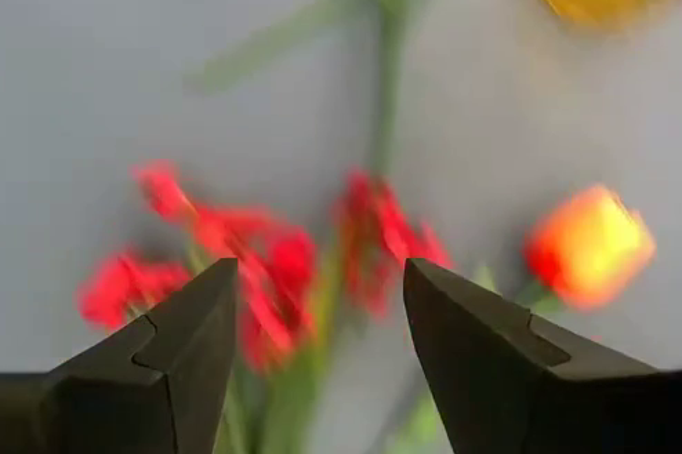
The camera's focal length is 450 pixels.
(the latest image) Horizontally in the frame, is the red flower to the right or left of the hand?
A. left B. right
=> A. left
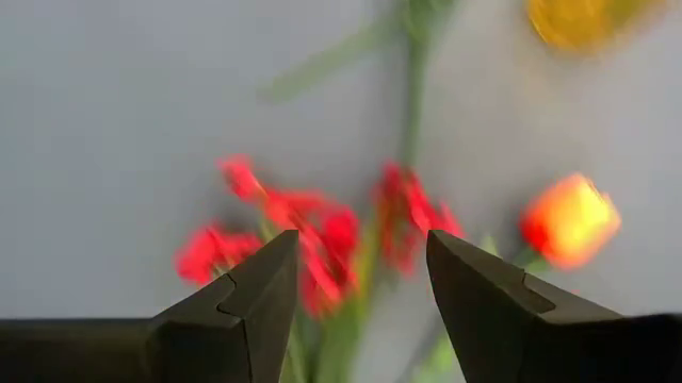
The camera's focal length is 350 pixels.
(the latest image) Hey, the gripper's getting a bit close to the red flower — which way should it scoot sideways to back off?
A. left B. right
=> B. right
